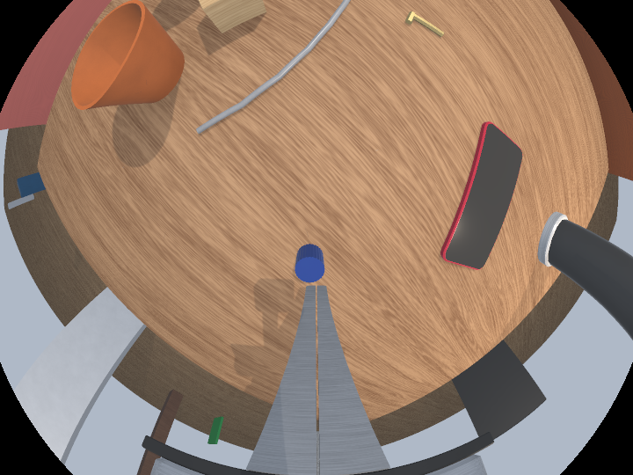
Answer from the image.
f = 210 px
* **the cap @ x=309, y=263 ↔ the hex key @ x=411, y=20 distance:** 24.2 centimetres.
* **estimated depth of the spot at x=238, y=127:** 14.8 centimetres.
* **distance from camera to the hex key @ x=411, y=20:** 10.4 centimetres.
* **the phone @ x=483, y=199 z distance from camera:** 16.4 centimetres.
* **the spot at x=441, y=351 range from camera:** 25.8 centimetres.
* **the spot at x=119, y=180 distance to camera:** 15.5 centimetres.
